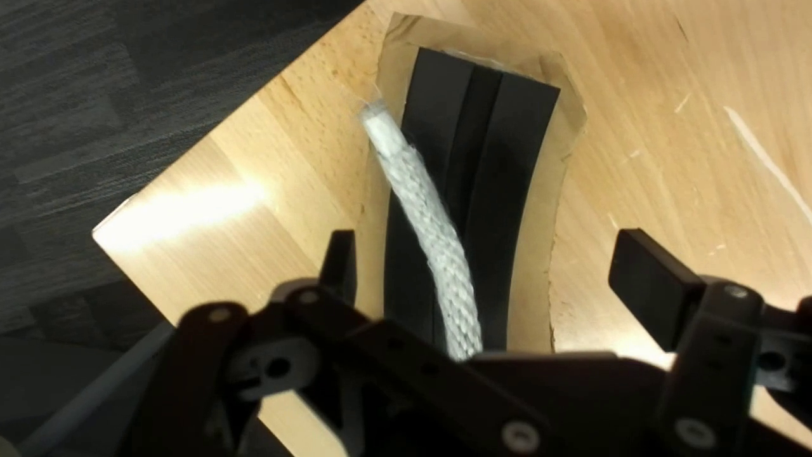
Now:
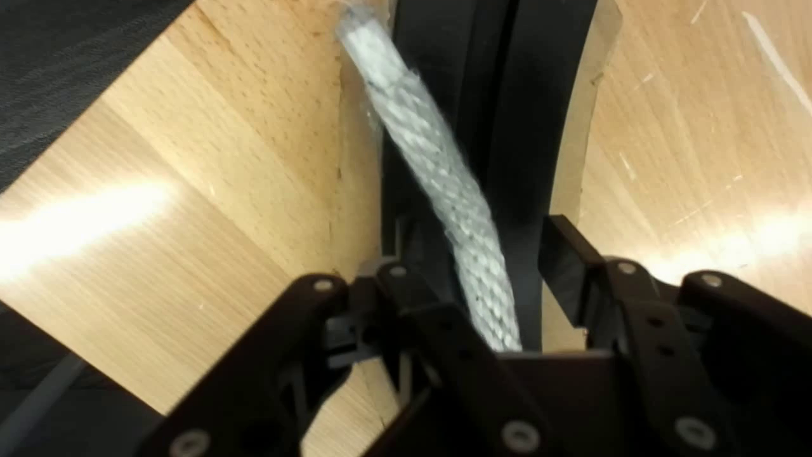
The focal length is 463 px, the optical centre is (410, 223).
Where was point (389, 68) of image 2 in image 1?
[392, 144]
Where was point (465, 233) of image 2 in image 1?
[441, 265]
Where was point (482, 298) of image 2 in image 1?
[452, 316]
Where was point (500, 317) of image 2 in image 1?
[465, 333]
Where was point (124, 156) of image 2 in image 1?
[219, 177]
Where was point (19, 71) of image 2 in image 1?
[154, 82]
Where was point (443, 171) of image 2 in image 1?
[425, 219]
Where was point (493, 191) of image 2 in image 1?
[469, 236]
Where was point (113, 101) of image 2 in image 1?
[216, 138]
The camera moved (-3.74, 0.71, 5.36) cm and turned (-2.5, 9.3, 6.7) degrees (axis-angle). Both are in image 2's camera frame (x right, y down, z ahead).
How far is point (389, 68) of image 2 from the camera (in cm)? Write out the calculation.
Same point in image 1: (392, 144)
Lens distortion: small
Corrected for the turn = (392, 144) rotated by (2.5, -9.3, -6.7) degrees = (305, 128)
Disparity in x = 305 − 389 = -84 px
Pixels from centre = 305 − 410 = -105 px
Depth = (focal length × move right − pixels from centre × move ahead) ÷ disparity = (463 × (-3.74) − (-105) × 5.36) ÷ (-84) = (-1731.62 − (-562.8)) ÷ (-84) = -1168.82 ÷ (-84) = 13.9 cm
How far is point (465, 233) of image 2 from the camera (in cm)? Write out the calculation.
Same point in image 1: (441, 265)
Lens distortion: small
Corrected for the turn = (441, 265) rotated by (2.5, -9.3, -6.7) degrees = (369, 245)
Disparity in x = 369 − 465 = -96 px
Pixels from centre = 369 − 410 = -41 px
Depth = (focal length × move right − pixels from centre × move ahead) ÷ disparity = (463 × (-3.74) − (-41) × 5.36) ÷ (-96) = (-1731.62 − (-219.76)) ÷ (-96) = -1511.86 ÷ (-96) = 15.7 cm
